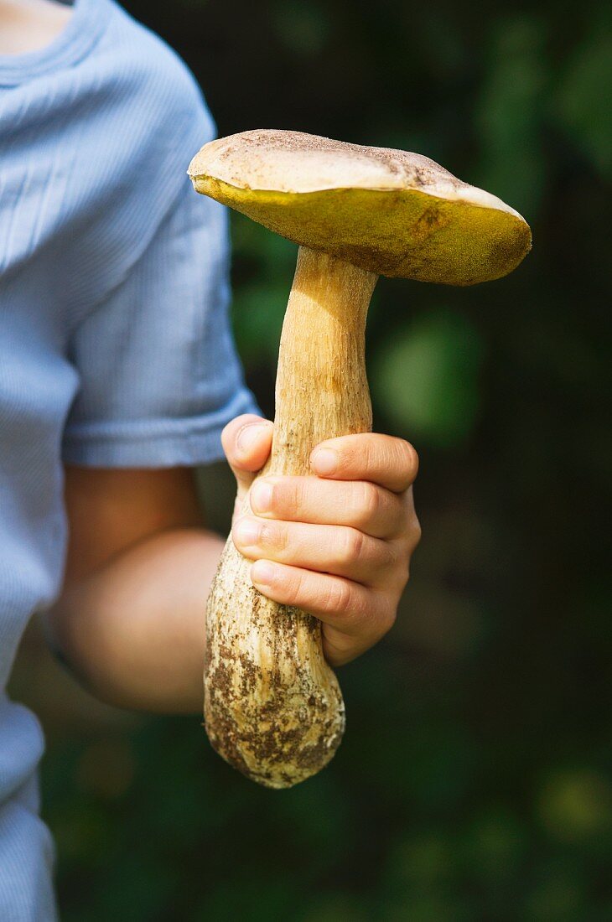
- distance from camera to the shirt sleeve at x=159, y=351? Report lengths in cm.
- 49.1 centimeters
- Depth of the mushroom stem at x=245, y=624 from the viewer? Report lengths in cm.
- 39.4 centimeters
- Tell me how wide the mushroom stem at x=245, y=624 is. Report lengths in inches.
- 1.4 inches
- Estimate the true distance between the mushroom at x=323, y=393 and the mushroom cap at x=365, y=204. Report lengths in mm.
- 65 millimeters
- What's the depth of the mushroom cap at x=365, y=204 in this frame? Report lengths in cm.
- 34.3 centimeters
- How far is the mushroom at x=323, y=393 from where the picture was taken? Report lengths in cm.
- 38.9 centimeters
